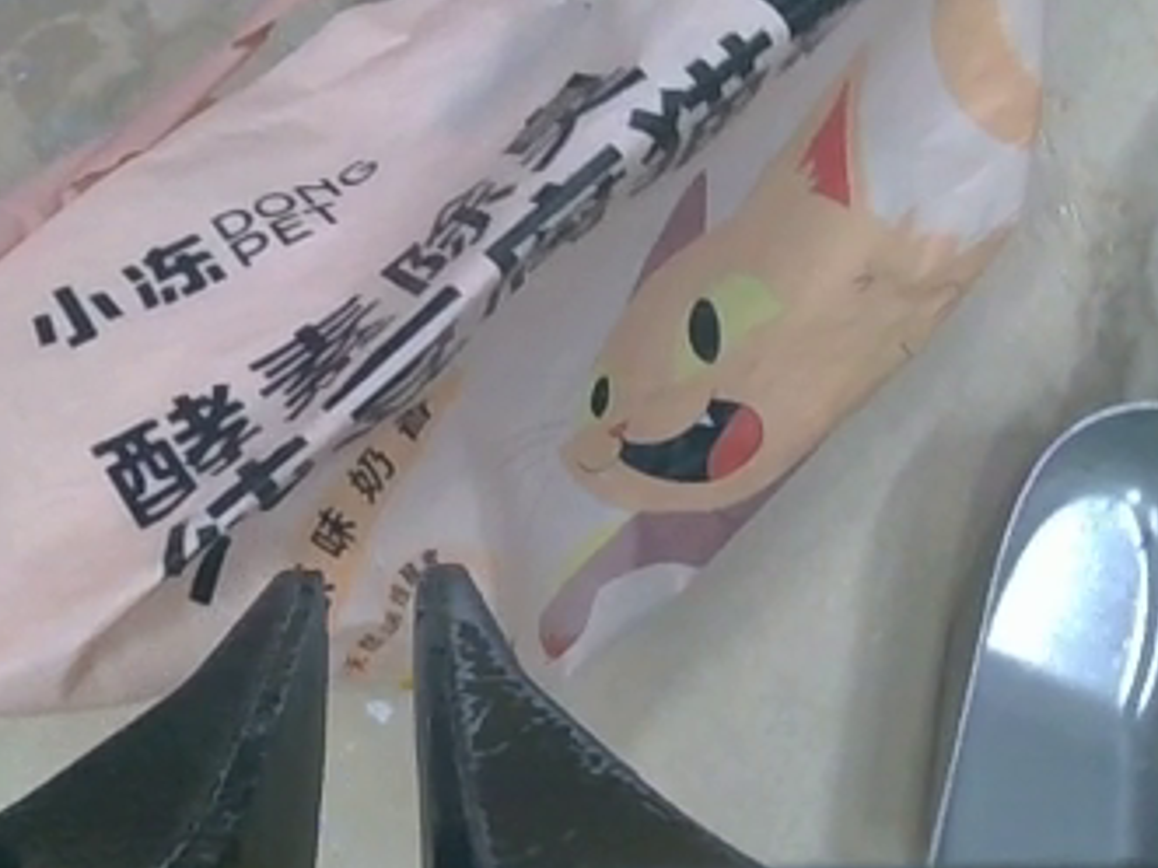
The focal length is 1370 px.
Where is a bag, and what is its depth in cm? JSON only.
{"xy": [509, 292], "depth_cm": 21.7}
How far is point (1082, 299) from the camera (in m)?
0.38
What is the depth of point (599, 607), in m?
0.27
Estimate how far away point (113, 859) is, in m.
0.07
